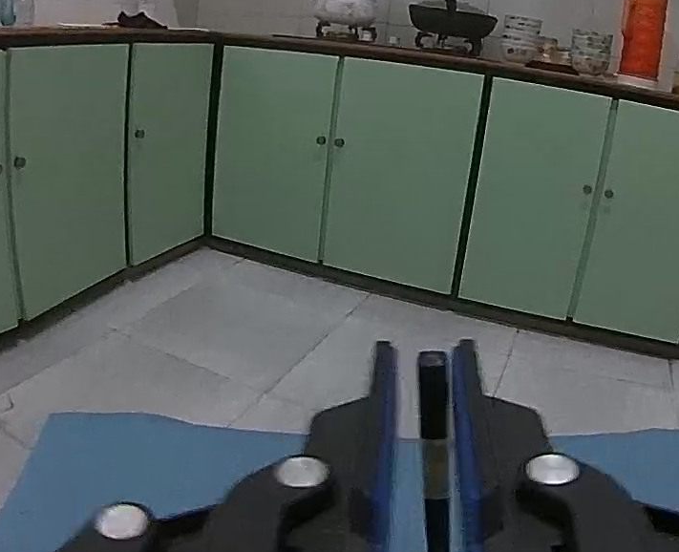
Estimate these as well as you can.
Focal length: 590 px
<question>Tell me the distance from the viewpoint to the blue mat @ (120, 455). Answer in m. No need to be exact.</question>
<answer>It's roughly 0.4 metres from the lens.</answer>
